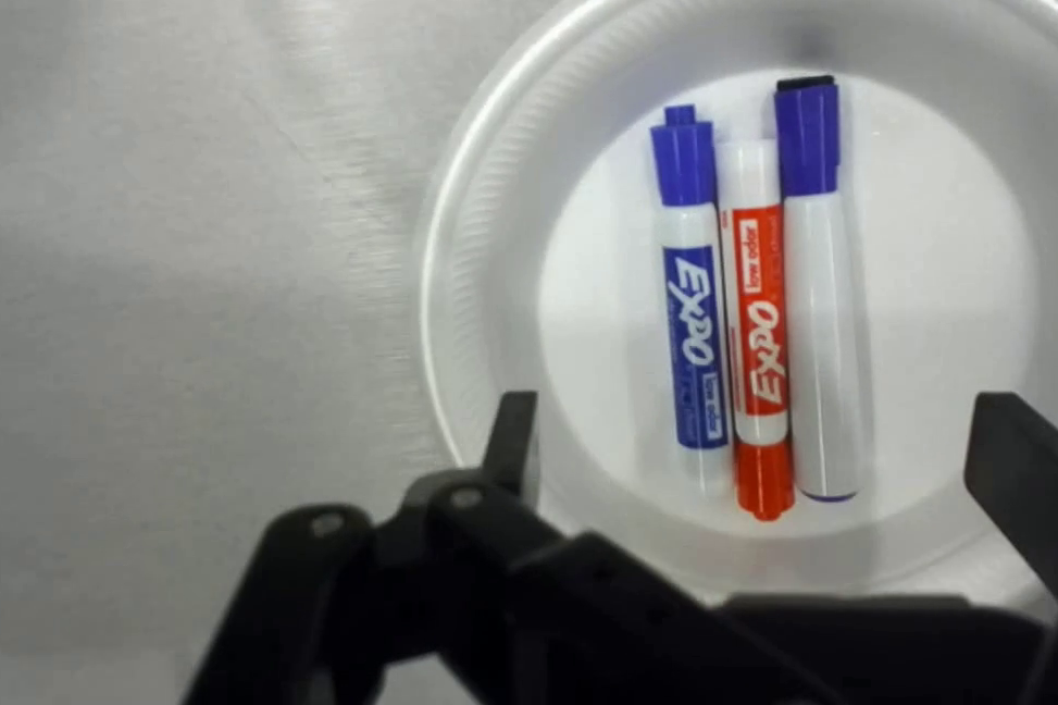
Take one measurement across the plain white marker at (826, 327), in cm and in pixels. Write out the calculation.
True span ≈ 13.1 cm
Edges: (812, 76), (837, 502)
Span in pixels = √((837 - 812)² + (502 - 76)²) = 427 px
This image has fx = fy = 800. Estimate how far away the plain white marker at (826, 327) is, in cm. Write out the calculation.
Distance = focal length · true span / span in pixels = 800 · 13.1 / 427 = 24.5 cm
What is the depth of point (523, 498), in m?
0.131
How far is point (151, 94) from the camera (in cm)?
25.5
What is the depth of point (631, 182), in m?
0.246
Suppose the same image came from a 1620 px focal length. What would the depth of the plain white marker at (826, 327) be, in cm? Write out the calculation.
Distance = focal length · true span / span in pixels = 1620 · 13.1 / 427 = 49.7 cm
